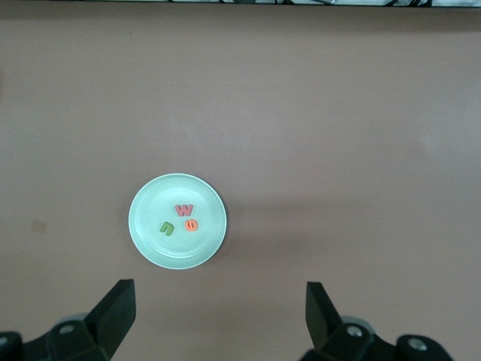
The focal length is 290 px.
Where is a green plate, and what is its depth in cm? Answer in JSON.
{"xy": [150, 241], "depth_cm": 61.1}
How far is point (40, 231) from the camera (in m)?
0.609
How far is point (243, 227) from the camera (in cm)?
61.9
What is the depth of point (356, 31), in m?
0.597
